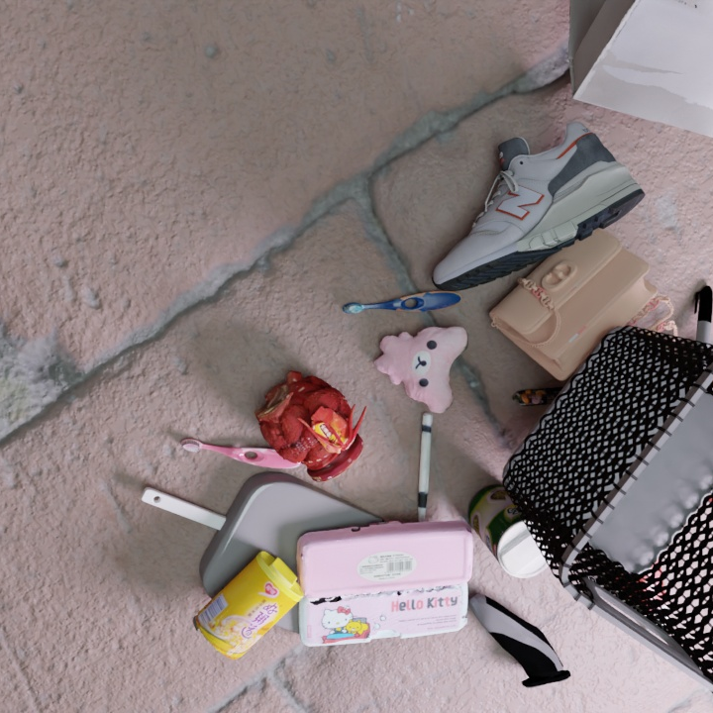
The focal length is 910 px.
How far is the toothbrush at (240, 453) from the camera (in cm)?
99.3
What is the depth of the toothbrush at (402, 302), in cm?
100.0
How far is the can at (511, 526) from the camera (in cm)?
103.0
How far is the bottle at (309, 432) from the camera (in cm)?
96.5
